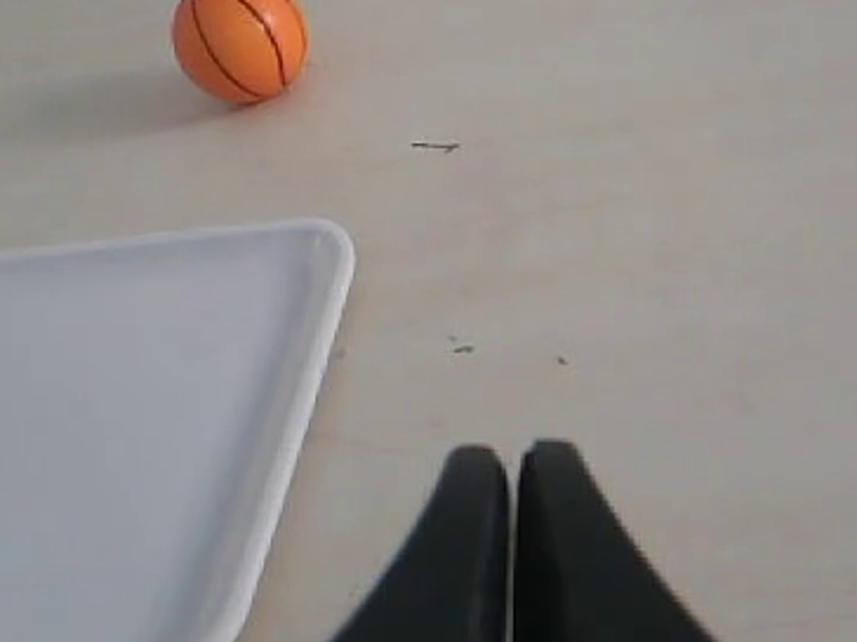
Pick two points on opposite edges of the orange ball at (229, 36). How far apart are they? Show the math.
True size: about 5.8 cm
Edge pixels: (173, 36), (307, 36)
Size in pixels = 307 - 173 = 134 px
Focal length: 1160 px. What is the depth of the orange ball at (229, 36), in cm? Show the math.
Depth = focal length * true size / size in pixels = 1160 * 5.8 / 134 = 50.2 cm
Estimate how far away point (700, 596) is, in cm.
29.1
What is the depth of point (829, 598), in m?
0.28
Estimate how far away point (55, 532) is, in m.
0.36
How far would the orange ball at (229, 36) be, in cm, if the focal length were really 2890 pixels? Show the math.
Depth = focal length * true size / size in pixels = 2890 * 5.8 / 134 = 125.1 cm
